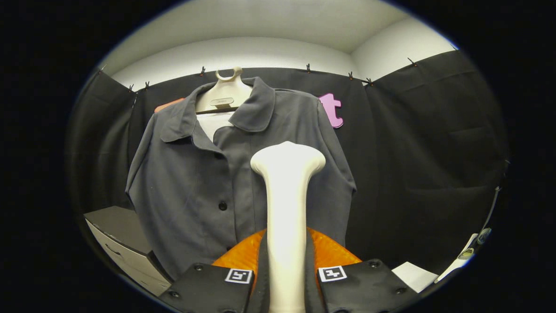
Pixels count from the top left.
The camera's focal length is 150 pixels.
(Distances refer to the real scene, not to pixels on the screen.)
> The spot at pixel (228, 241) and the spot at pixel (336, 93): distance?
1226mm.
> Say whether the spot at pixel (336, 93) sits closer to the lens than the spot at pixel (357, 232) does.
Nope.
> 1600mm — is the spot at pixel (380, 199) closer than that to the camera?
Yep.
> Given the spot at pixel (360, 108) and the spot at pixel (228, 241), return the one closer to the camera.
The spot at pixel (228, 241).
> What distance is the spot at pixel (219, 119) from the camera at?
271mm.
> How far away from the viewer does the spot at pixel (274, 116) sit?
286mm.
